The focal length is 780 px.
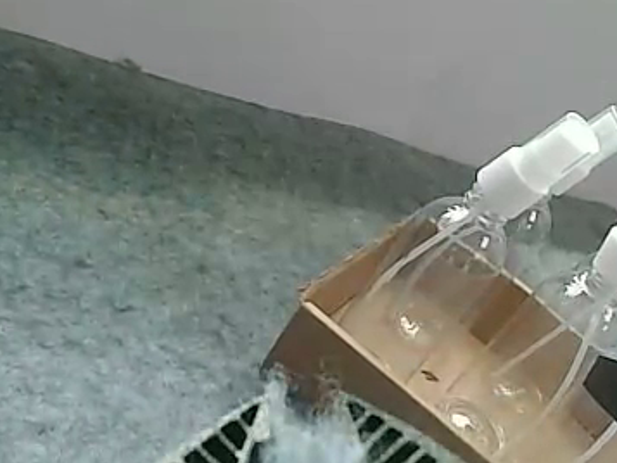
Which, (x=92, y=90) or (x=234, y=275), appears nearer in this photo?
(x=234, y=275)

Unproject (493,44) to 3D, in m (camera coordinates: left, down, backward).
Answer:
(-0.133, -0.134, -0.574)

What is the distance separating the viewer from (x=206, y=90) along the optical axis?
51.2 centimetres

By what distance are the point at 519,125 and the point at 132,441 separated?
46.5cm

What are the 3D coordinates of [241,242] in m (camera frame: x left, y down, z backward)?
(0.034, 0.006, -0.399)

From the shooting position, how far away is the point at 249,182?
0.46 meters

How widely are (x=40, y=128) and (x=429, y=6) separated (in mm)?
273

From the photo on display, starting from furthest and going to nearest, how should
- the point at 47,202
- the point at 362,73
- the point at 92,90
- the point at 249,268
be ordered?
the point at 362,73
the point at 92,90
the point at 249,268
the point at 47,202

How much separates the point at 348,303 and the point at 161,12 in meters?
0.21

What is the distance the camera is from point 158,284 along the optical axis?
34.0cm

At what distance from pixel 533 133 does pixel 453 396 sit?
1.096ft

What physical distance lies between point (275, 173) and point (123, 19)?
0.401ft

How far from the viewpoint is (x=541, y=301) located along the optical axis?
1.352 feet

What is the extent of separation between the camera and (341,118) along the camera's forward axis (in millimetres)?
567

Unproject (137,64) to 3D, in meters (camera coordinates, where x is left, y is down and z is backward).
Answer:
(0.103, -0.100, -0.484)

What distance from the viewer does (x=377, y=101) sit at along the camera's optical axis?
1.869ft

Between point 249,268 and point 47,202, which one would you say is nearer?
point 47,202

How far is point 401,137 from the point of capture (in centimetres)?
60.0

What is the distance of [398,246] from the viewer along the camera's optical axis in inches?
15.57

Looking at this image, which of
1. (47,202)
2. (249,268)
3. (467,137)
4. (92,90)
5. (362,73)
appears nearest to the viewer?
(47,202)

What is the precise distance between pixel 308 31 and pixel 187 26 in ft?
0.26

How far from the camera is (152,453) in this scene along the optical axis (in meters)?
0.27

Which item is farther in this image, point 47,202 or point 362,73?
point 362,73
